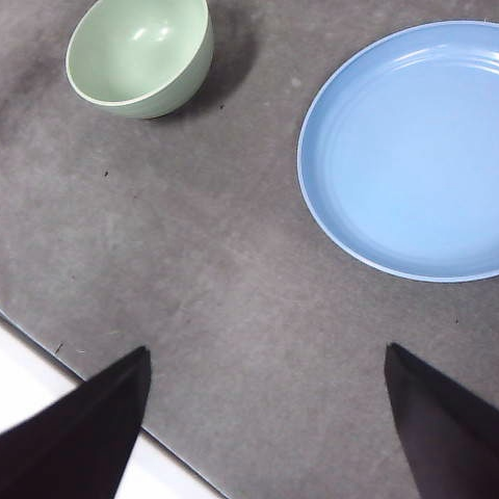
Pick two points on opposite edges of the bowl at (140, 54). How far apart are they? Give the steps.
Physical size ≈ 12.7 cm
Opposite edges: (66, 59), (212, 59)
Size in the image = 212 - 66 = 146 px
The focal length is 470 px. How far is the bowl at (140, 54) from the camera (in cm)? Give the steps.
Depth = focal length × physical size / size in the image = 470 × 12.7 / 146 = 40.9 cm
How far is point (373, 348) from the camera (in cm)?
31.5
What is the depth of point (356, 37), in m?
0.402
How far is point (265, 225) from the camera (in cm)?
36.8
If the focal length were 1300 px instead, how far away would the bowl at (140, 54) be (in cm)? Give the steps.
Depth = focal length × physical size / size in the image = 1300 × 12.7 / 146 = 113.1 cm
